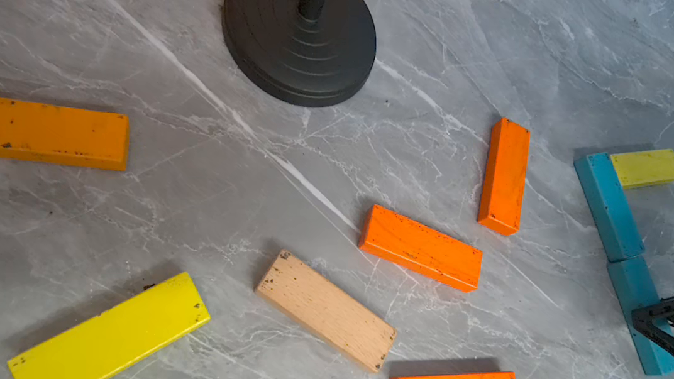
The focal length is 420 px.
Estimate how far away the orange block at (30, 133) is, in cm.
21.7
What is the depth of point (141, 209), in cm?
25.1
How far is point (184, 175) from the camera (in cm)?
26.5
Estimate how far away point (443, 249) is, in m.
0.30
